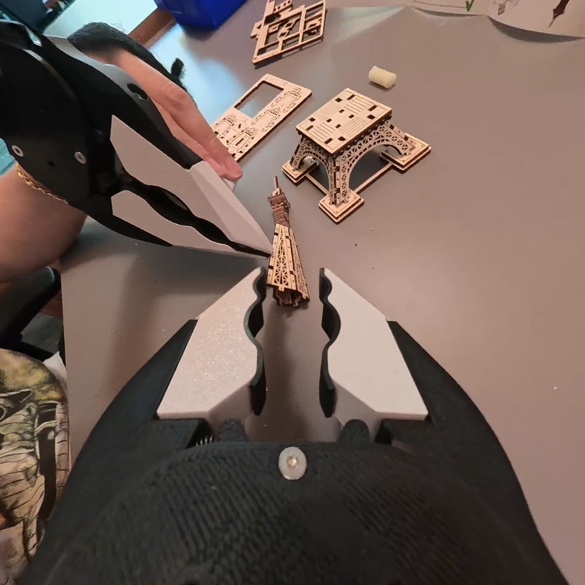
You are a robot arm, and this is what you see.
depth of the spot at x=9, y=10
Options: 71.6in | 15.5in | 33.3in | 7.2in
71.6in
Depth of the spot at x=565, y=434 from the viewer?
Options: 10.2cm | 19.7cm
10.2cm
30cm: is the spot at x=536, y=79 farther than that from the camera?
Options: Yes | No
No
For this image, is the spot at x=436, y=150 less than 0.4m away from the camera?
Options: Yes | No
Yes
